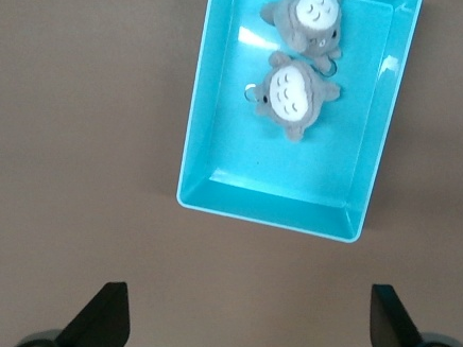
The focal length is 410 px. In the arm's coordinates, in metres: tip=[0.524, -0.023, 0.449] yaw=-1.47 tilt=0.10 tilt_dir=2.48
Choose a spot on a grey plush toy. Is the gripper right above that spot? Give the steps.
Grey plush toy: pixel (306, 18)
Going straight down, the gripper lands at: (290, 145)
Offset right in the image: about 0.024 m
Offset up in the image: about 0.168 m
Image right, in the arm's axes = (cos(yaw), sin(yaw)) = (cos(-1.47), sin(-1.47)) = (0.101, -0.995)
Image up, in the arm's axes = (-sin(yaw), cos(yaw)) = (0.995, 0.101)
Move = offset right * image right + offset up * image up = 0.024 * (0.101, -0.995) + 0.168 * (0.995, 0.101) = (0.170, -0.007) m
Goal = tip + move = (0.524, -0.023) + (0.170, -0.007) = (0.694, -0.030) m
Distance to move = sqrt(0.170^2 + (-0.007)^2) = 0.170 m
Lined up (within 0.02 m)? 0.170 >= 0.02, so no
